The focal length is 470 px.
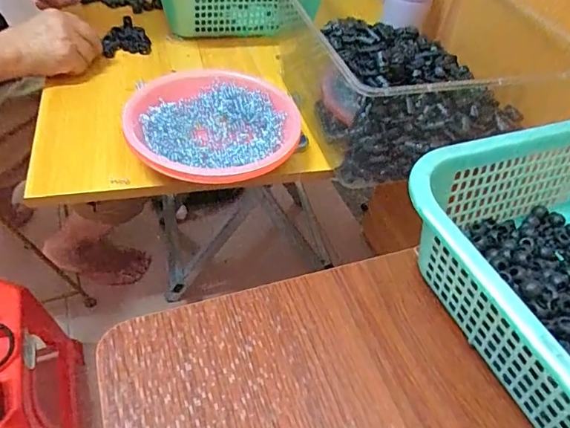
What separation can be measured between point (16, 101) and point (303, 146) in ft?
1.34

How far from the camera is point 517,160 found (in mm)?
429

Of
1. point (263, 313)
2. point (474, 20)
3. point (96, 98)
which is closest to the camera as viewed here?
point (263, 313)

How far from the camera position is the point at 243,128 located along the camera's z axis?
1.858 ft

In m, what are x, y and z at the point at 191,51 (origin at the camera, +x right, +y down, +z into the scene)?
(-0.145, -0.252, 0.722)

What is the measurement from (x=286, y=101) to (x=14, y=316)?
1.598ft

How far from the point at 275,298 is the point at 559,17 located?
21.20 inches

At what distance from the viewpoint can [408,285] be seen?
0.42m

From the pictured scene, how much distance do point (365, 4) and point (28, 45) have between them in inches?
30.95

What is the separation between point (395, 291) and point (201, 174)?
0.725 feet

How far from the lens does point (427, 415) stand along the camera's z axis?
337mm

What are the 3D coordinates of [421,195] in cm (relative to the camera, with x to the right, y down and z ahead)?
(10.5, -1.5, 35.6)

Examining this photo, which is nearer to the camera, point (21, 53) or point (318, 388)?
point (318, 388)

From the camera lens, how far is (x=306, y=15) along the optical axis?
2.640ft

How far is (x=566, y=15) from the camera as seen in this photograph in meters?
0.60

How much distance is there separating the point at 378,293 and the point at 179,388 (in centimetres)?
18.0

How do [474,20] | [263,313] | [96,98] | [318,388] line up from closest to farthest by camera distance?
1. [318,388]
2. [263,313]
3. [96,98]
4. [474,20]

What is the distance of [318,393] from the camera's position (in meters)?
0.34

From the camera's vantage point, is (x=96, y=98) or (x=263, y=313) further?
(x=96, y=98)

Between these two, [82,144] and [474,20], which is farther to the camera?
[474,20]

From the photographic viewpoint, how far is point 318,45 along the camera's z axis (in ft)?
2.19

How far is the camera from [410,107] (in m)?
0.59

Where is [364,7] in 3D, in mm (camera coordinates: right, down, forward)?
(193, -498, 1125)
